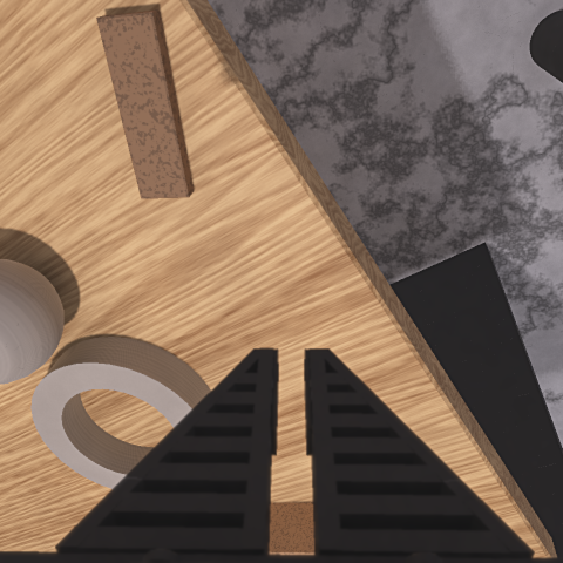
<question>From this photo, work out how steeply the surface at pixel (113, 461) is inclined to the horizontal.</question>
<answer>90 degrees.</answer>
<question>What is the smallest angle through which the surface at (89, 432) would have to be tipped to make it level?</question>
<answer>90 degrees.</answer>
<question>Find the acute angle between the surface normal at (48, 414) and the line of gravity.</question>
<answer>0 degrees.</answer>
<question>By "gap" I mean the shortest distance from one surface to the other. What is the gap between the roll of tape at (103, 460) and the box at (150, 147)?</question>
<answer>9.8 cm.</answer>
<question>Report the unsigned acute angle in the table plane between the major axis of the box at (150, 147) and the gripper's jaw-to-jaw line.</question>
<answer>85 degrees.</answer>
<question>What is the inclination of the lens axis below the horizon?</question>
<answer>57 degrees.</answer>
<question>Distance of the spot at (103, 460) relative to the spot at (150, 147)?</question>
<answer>21.9 cm.</answer>
